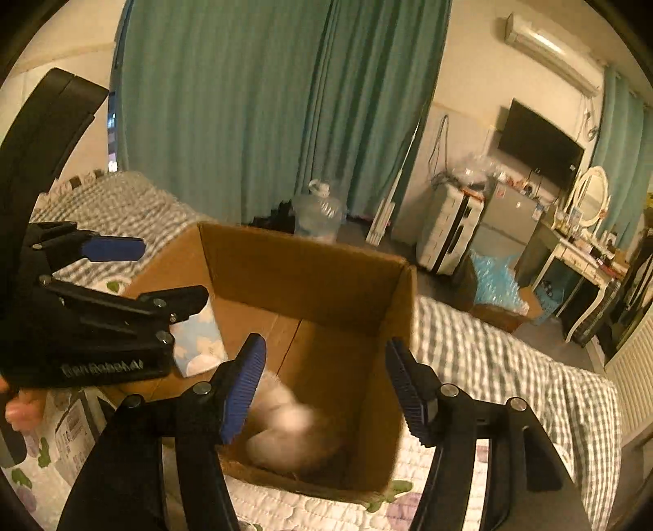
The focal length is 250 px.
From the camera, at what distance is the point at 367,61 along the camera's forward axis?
136.9cm

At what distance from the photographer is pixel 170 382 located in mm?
200

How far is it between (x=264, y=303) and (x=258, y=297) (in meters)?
0.011

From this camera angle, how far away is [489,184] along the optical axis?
1.232m

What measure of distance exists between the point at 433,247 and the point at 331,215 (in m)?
0.691

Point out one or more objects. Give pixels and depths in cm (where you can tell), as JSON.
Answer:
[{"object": "open cardboard box", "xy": [309, 262], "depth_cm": 23.4}, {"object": "floral quilt", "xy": [41, 457]}, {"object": "cream lace cloth", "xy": [280, 433]}]

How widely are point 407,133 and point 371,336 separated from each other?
1.838 metres

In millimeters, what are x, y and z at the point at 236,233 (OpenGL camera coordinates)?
(-88, 40, -233)

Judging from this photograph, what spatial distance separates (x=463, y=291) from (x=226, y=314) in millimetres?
1415

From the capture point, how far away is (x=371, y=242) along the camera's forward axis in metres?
1.907

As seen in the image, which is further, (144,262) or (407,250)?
(407,250)

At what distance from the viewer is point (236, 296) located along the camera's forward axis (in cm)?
29.0

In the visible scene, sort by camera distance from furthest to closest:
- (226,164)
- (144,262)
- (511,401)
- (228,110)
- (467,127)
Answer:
(467,127), (226,164), (228,110), (144,262), (511,401)

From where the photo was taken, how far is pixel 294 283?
0.254 m

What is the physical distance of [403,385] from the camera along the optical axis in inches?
3.37

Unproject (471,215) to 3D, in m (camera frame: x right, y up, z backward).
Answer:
(0.873, 0.356, -1.308)

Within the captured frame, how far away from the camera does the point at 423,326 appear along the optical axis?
307 millimetres

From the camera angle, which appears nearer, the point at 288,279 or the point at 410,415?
the point at 410,415
